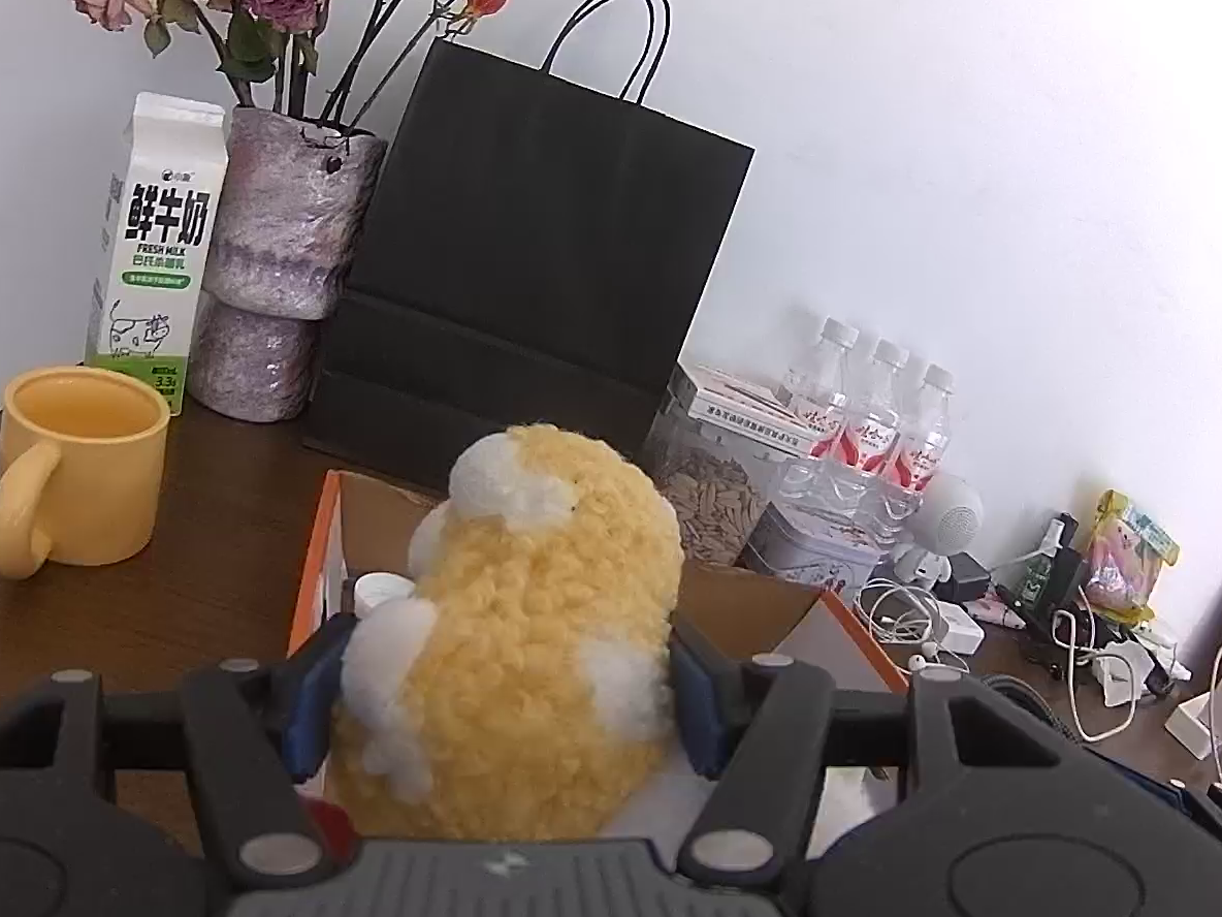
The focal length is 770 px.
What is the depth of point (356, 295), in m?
0.56
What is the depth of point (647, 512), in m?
0.14
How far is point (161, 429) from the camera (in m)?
0.37
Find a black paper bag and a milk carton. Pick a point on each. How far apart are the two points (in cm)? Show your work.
Black paper bag: pixel (544, 226), depth: about 54.3 cm
Milk carton: pixel (160, 213), depth: about 47.5 cm
Difference in the image plane: about 26.4 cm
Depth difference = 54.3 - 47.5 = 6.8 cm
Total distance = sqrt(difference in the image plane^2 + depth difference^2) = sqrt(26.4^2 + 6.8^2) = 27.3 cm
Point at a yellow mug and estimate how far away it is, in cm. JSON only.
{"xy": [86, 487], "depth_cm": 33.9}
